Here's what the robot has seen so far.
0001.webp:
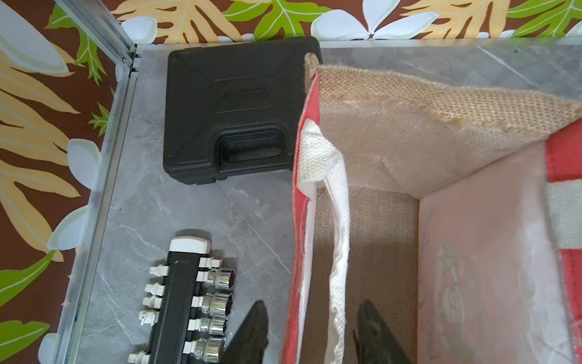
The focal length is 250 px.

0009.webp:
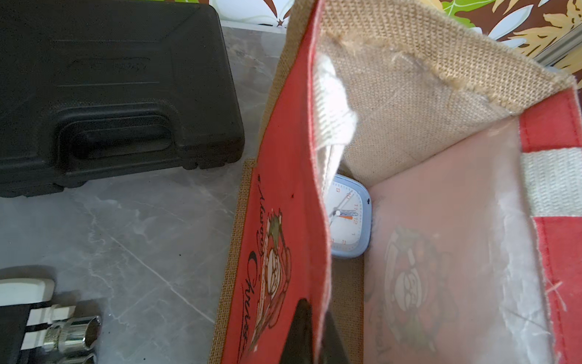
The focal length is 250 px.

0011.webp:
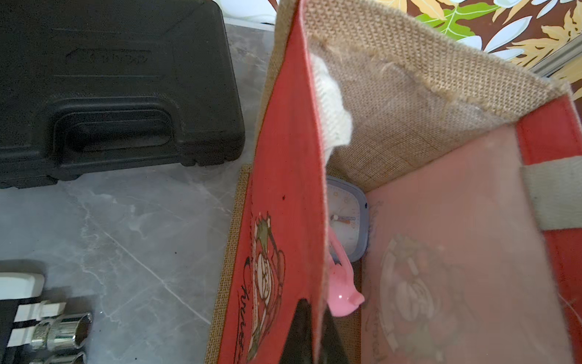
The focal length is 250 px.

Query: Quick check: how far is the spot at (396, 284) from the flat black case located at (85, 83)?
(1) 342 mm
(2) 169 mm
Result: 1
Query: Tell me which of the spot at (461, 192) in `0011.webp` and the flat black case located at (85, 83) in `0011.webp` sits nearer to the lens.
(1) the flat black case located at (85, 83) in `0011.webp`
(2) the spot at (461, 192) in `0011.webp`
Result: 2
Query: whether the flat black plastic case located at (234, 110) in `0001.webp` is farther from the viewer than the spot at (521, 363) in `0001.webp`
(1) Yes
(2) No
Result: 1
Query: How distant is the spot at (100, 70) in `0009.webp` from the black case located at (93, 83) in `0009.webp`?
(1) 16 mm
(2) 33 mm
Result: 1
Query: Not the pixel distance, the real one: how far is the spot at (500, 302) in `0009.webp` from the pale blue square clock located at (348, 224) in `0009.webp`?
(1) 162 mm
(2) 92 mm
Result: 1
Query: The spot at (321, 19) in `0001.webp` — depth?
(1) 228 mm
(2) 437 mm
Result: 2
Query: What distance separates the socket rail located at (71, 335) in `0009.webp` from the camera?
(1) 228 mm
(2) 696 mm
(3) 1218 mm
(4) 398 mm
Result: 1
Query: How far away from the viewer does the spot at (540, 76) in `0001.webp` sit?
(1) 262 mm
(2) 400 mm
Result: 2
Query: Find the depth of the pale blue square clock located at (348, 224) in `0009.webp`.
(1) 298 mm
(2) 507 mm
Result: 1
